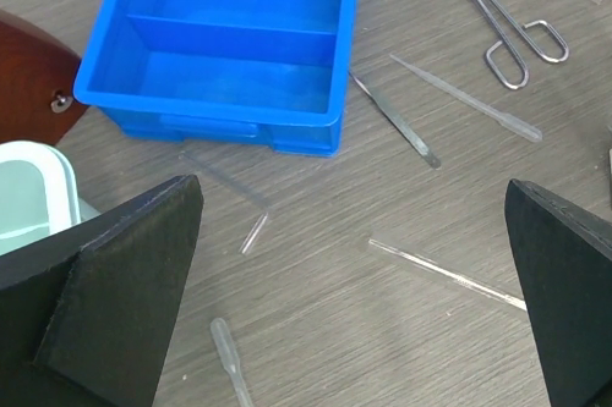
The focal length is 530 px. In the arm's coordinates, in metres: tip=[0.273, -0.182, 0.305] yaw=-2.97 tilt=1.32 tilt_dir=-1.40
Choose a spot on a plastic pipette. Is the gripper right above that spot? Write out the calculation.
Plastic pipette: pixel (524, 130)
Where the gripper would land: (350, 309)
Gap right in the image ≈ 0.152 m
Gap up in the image ≈ 0.149 m
Image right, in the arm's axes = (cos(yaw), sin(yaw)) = (cos(-2.97), sin(-2.97)) = (-0.985, -0.171)
Image up, in the arm's axes = (-sin(yaw), cos(yaw)) = (0.171, -0.985)
Move = gap right · image right + gap up · image up = 0.152 · (-0.985, -0.171) + 0.149 · (0.171, -0.985) = (-0.124, -0.173) m
Goal = tip + move = (0.273, -0.182) + (-0.124, -0.173) = (0.149, -0.355) m
Length of the move = √((-0.124)² + (-0.173)²) = 0.213 m
Lined up (within 0.02 m)? 0.213 ≥ 0.02, so no
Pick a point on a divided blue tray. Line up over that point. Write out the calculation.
Divided blue tray: pixel (214, 64)
Where the gripper would land: (350, 309)
Gap right in the image ≈ -0.126 m
Gap up in the image ≈ 0.214 m
Image right, in the arm's axes = (cos(yaw), sin(yaw)) = (cos(-2.97), sin(-2.97)) = (-0.985, -0.171)
Image up, in the arm's axes = (-sin(yaw), cos(yaw)) = (0.171, -0.985)
Move = gap right · image right + gap up · image up = -0.126 · (-0.985, -0.171) + 0.214 · (0.171, -0.985) = (0.161, -0.189) m
Goal = tip + move = (0.273, -0.182) + (0.161, -0.189) = (0.434, -0.371) m
Length of the move = √(0.161² + (-0.189)²) = 0.248 m
Lined up to begin with (within 0.02 m)? 0.248 ≥ 0.02, so no
